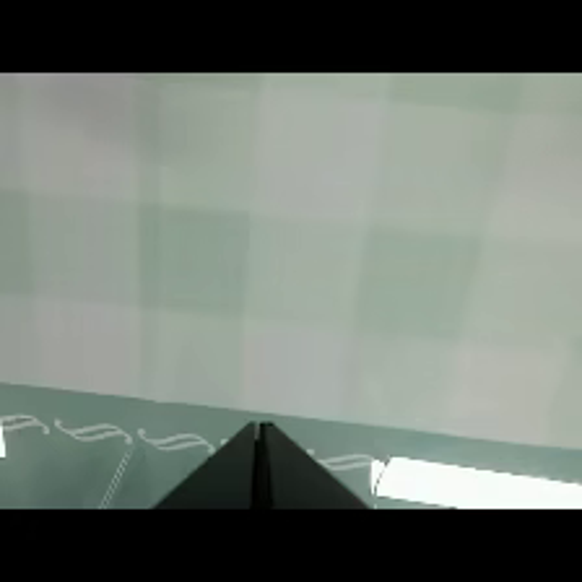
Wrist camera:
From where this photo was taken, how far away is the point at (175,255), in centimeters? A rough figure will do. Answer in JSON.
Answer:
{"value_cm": 22}
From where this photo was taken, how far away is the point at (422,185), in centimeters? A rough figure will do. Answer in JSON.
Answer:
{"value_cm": 21}
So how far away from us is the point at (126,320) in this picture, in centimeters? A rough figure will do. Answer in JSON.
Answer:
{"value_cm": 24}
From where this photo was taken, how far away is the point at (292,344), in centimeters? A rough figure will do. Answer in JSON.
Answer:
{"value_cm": 24}
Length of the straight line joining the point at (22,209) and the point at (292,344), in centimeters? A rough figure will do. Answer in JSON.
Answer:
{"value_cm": 11}
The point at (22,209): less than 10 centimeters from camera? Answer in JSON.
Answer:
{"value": false}
